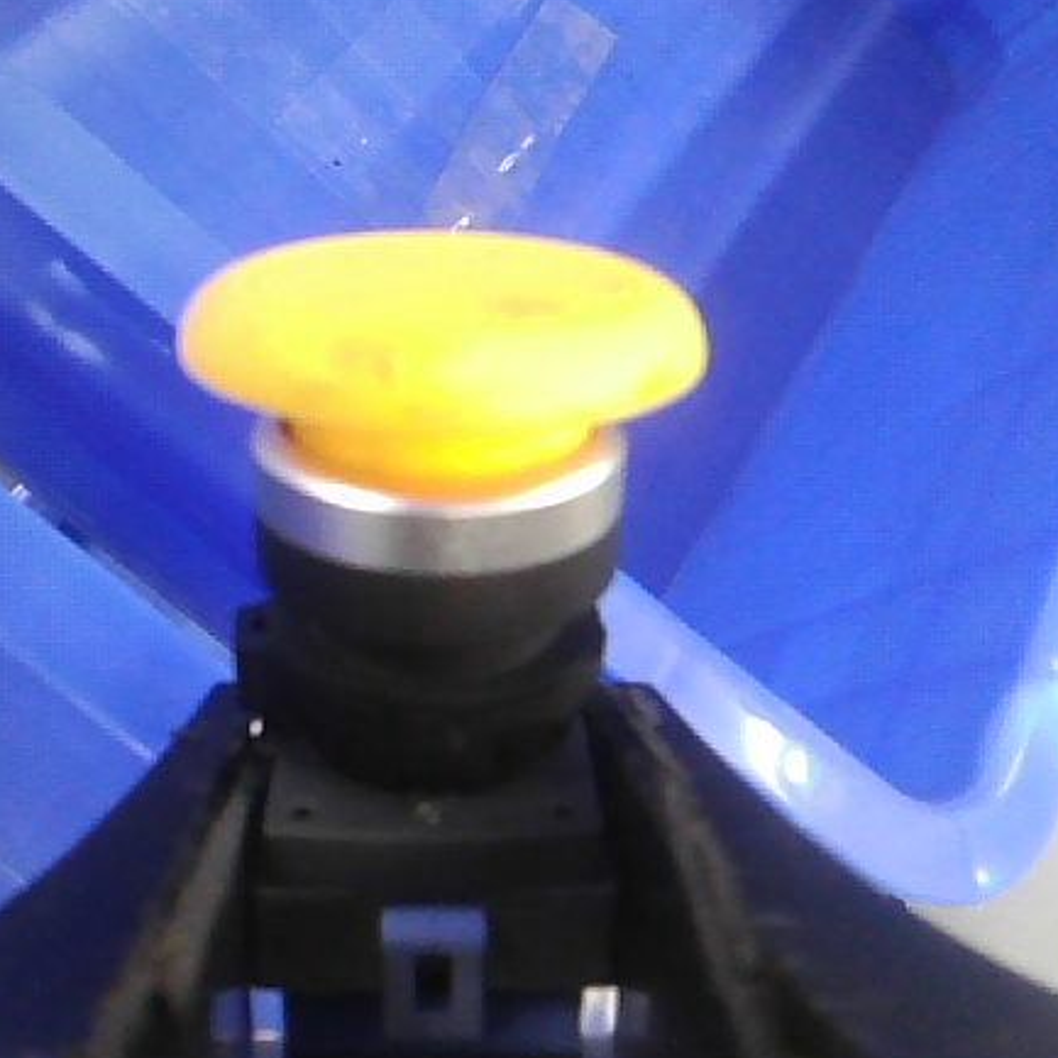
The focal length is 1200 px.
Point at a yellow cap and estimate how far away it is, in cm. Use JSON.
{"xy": [431, 362], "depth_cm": 8.7}
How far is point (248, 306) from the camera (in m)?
0.097
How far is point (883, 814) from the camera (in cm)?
17.9
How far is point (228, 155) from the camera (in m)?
0.364
